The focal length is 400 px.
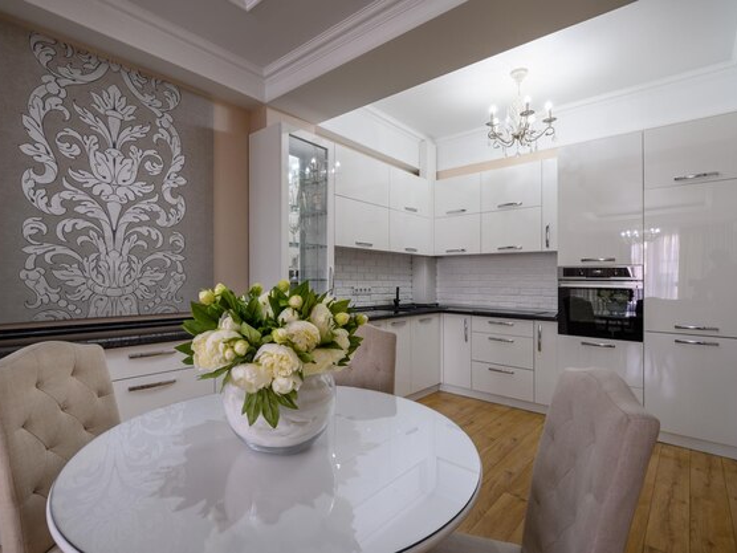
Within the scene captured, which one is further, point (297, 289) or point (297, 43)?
point (297, 43)

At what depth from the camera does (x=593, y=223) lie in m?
3.33

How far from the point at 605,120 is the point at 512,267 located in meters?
1.59

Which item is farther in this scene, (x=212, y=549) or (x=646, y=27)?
(x=646, y=27)

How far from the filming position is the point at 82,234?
2.15m

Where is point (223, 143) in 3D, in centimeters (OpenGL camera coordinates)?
(-108, 98, -291)

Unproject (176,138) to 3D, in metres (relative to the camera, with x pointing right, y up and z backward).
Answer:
(-1.28, 0.92, -2.59)

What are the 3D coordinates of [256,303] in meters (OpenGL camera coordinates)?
(-0.28, -0.07, -0.98)

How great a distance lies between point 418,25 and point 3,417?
2.34 meters

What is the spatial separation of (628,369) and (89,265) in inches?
150

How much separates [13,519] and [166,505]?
57 cm

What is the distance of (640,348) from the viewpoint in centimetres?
312

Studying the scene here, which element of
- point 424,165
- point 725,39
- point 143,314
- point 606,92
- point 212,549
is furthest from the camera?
point 424,165

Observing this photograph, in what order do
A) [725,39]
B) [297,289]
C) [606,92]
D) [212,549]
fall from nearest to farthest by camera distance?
[212,549], [297,289], [725,39], [606,92]

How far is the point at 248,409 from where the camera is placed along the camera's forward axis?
2.90 ft

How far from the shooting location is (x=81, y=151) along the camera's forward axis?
7.01 ft

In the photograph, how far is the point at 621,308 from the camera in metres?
3.20

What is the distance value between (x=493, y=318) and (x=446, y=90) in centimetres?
213

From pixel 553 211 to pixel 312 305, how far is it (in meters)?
3.37

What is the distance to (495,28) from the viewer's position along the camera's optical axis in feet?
6.90

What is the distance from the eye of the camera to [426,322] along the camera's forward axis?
4.02 metres

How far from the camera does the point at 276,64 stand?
277 centimetres

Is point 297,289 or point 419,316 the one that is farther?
point 419,316
